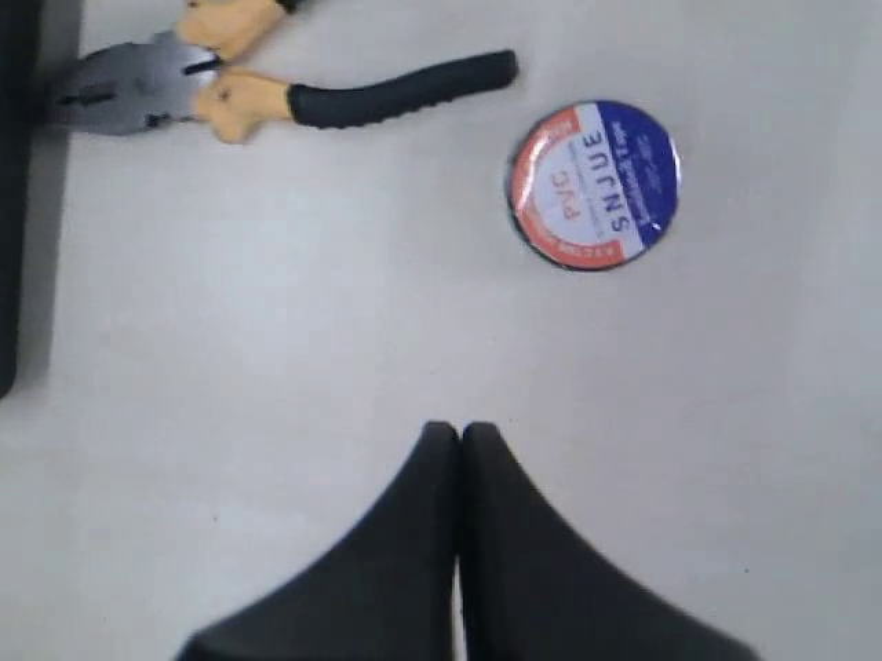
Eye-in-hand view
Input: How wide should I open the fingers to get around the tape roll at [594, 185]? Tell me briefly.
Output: The span of the tape roll at [594, 185] from edge to edge is 53 millimeters.
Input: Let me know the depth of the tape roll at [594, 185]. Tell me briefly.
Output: The camera sees the tape roll at [594, 185] at a depth of 210 millimeters.
